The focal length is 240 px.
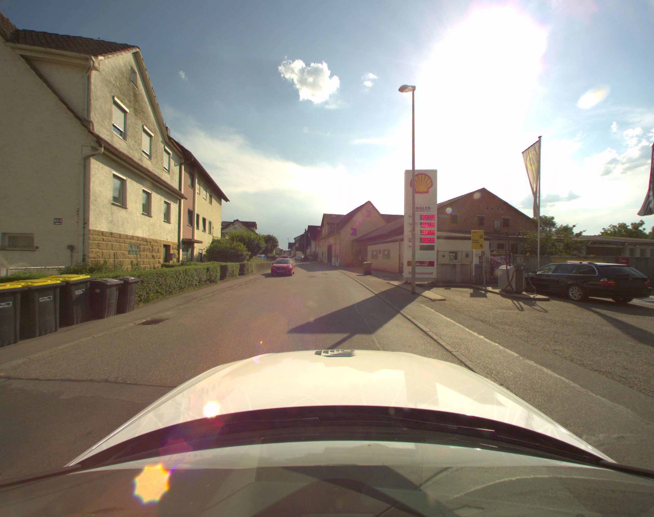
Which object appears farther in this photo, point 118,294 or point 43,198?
point 43,198

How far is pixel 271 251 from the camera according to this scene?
53061 mm

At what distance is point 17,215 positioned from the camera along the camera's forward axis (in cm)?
760

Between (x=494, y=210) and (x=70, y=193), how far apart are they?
1493 inches

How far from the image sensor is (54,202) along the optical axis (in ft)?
25.5

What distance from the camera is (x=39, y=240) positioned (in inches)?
302

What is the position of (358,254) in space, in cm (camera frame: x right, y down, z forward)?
(444, -40, 4010)

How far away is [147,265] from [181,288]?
3.25m

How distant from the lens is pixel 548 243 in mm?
21584

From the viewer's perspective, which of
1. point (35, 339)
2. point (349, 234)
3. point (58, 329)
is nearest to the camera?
point (35, 339)

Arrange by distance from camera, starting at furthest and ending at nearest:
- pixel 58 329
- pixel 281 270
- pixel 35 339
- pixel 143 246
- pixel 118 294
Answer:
pixel 281 270, pixel 143 246, pixel 118 294, pixel 58 329, pixel 35 339

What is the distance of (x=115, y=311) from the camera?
6.22m

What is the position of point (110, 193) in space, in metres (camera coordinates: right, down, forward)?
(-8.07, -2.30, 8.95)

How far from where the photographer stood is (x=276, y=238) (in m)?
54.0

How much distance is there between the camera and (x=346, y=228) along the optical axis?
40.6 metres

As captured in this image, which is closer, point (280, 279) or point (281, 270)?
point (280, 279)

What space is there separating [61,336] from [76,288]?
43.3 inches

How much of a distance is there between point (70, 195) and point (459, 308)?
489 inches

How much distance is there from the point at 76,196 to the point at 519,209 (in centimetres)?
4087

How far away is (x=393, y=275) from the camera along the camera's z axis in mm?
19909

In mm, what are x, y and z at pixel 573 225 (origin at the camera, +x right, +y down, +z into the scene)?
(21191, -2732, 21478)

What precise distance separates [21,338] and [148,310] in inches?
101

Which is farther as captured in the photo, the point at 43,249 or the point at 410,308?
the point at 43,249
